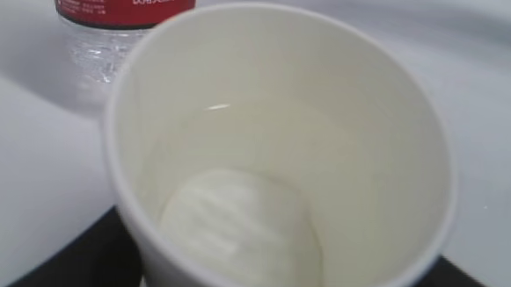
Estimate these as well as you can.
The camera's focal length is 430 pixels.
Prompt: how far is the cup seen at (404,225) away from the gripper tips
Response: Around 45 mm.

